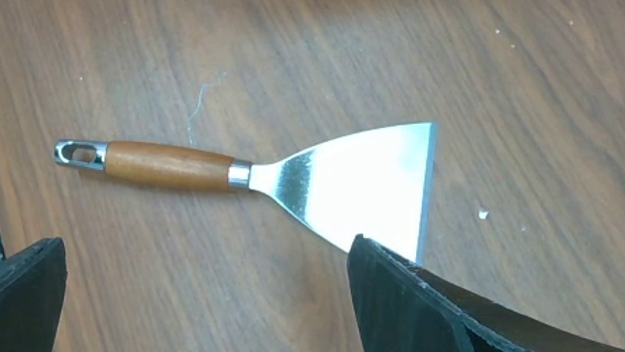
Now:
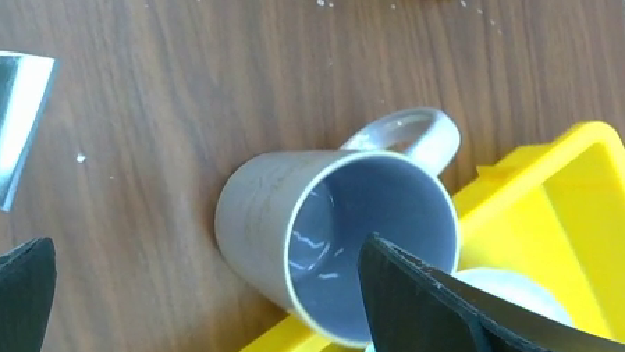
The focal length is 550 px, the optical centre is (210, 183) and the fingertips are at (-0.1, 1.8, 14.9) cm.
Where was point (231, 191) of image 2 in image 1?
out of view
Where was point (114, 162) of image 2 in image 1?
[522, 211]
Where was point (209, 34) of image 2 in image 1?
[595, 52]
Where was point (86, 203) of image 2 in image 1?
[501, 260]
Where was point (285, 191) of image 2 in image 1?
out of view
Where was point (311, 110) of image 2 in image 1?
out of view
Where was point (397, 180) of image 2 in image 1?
out of view
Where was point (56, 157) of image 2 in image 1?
[456, 218]
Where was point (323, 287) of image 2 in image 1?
out of view
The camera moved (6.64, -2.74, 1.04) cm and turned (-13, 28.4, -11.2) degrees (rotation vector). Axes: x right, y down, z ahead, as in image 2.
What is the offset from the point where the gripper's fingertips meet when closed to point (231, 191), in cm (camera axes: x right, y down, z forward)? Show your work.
Same point in image 1: out of view, so can't triangulate
Estimated depth ≈ 31.1 cm
Right of the camera = (x − centre x) × depth / focal length = (231 − 210) × 31.1 / 550 = 1.2 cm
Down from the camera = (y − centre y) × depth / focal length = (191 − 183) × 31.1 / 550 = 0.5 cm
From the fingertips = (right, down, depth) − fingertips = (1.2, 0.5, 31.1) − (-0.1, 1.8, 14.9) = (1.3, -1.3, 16.2) cm
Is that point where the fingertips would close? no
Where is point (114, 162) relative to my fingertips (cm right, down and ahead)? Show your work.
Same point in image 1: (522, 211)
Lens distortion: small
With the camera's turn undone = (522, 211) rotated by (13, -28.4, 11.2) degrees = (224, 116)
Disparity in x = 224 − 114 = 110 px
Pixels from centre = 224 − 210 = 14 px
Depth = (focal length × move right − pixels from centre × move ahead) / disparity = (550 × 6.64 − 14 × 1.04) / 110 = (3652 − 14.56) / 110 = 3637.44 / 110 = 33.1 cm
Right of the camera = (x − centre x) × depth / focal length = (114 − 210) × 33.1 / 550 = -5.8 cm
Down from the camera = (y − centre y) × depth / focal length = (162 − 183) × 33.1 / 550 = -1.3 cm
From the fingertips = (right, down, depth) − fingertips = (-5.8, -1.3, 33.1) − (-0.1, 1.8, 14.9) = (-5.7, -3.1, 18.2) cm
Is that point where the fingertips would close? no
